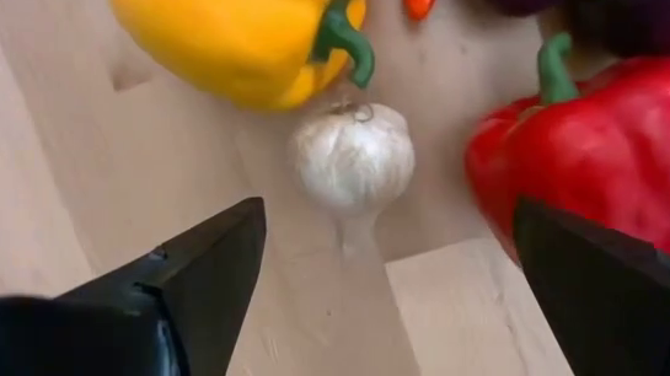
Q: Please identify which of the pale garlic bulb and the yellow pepper at <239, 5> is closest to the gripper fingertips.
A. the yellow pepper
B. the pale garlic bulb
A: B
Q: How far is the fingertip position from the glossy red pepper at <621, 150>?
A. 17 centimeters
B. 7 centimeters
C. 28 centimeters
D. 11 centimeters
A: B
